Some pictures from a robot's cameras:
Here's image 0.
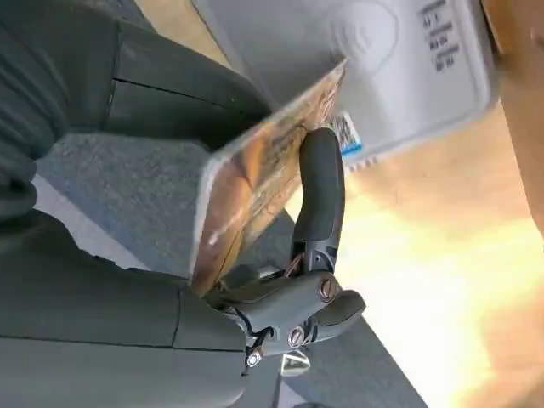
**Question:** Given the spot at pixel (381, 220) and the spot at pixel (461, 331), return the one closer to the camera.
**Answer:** the spot at pixel (381, 220)

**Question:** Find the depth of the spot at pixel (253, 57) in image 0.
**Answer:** 13cm

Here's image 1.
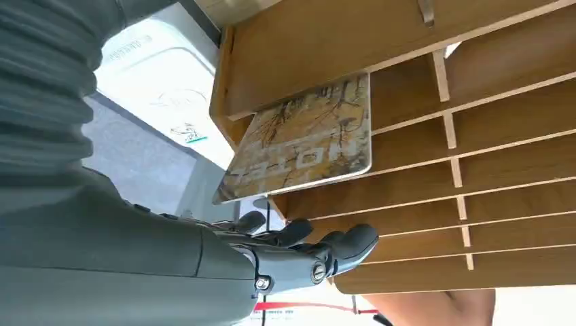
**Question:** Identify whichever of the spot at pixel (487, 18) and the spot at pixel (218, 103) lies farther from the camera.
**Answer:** the spot at pixel (218, 103)

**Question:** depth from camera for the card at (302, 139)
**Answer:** 10cm

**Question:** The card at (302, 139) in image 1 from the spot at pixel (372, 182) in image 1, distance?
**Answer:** 8cm

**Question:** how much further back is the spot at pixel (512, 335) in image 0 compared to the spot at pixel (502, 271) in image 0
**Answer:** 4cm

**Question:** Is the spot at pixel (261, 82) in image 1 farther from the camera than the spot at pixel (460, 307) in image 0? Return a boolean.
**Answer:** false

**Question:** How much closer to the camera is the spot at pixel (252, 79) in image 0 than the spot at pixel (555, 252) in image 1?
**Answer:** 4cm

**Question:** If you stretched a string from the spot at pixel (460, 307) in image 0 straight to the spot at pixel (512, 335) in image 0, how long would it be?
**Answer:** 5cm

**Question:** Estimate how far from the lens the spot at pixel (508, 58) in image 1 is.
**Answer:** 12cm

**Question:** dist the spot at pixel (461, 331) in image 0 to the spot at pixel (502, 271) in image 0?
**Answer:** 7cm

